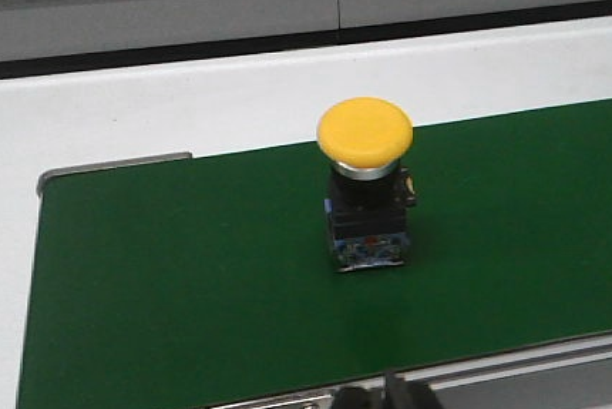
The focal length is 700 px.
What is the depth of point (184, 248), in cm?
33.4
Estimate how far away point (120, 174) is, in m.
0.364
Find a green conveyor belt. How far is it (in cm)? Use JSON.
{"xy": [187, 288], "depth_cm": 31.9}
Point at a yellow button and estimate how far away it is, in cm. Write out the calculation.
Location: (365, 131)
Edges: (318, 132), (412, 132)
Apparent size = 412 - 318 = 94 px
Physical size ≈ 3.6 cm
Depth = focal length * physical size / apparent size = 700 * 3.6 / 94 = 26.8 cm
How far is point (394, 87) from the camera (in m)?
0.518
